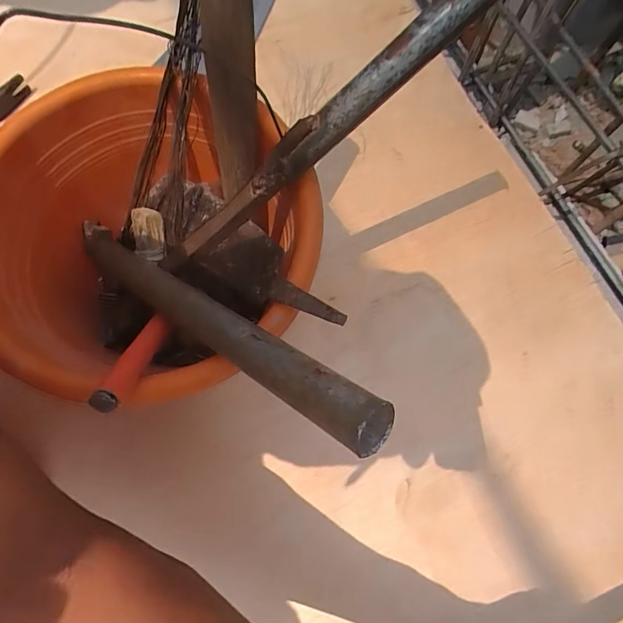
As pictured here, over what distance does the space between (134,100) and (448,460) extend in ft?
1.382

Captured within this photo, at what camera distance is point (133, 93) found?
0.349 metres

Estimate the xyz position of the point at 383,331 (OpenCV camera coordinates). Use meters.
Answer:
(0.074, 0.020, 0.457)

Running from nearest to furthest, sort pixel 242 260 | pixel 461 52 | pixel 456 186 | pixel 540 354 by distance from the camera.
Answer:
pixel 242 260, pixel 540 354, pixel 456 186, pixel 461 52

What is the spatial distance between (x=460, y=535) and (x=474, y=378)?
0.484 ft

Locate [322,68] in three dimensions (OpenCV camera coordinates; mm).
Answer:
(14, -295, 536)

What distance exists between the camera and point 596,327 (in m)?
0.472

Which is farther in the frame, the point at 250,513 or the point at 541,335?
the point at 541,335

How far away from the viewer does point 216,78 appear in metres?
0.313

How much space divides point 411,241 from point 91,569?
412 mm

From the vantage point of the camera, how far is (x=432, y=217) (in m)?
0.505

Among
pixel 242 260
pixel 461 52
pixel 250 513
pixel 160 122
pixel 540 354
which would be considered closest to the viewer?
pixel 242 260

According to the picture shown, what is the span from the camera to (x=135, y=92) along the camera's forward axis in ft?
1.143

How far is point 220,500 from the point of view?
0.406 m

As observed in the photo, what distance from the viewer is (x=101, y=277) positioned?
0.430 meters

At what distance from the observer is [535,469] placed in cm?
42.8

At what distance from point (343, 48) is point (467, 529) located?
606 millimetres

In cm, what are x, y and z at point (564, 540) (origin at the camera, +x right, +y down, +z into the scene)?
(23.4, 21.2, 41.0)

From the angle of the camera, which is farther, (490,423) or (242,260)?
(490,423)

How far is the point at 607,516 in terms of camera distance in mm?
419

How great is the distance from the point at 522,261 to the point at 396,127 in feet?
0.708

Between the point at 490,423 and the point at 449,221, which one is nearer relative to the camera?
the point at 490,423

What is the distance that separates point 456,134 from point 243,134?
310 millimetres
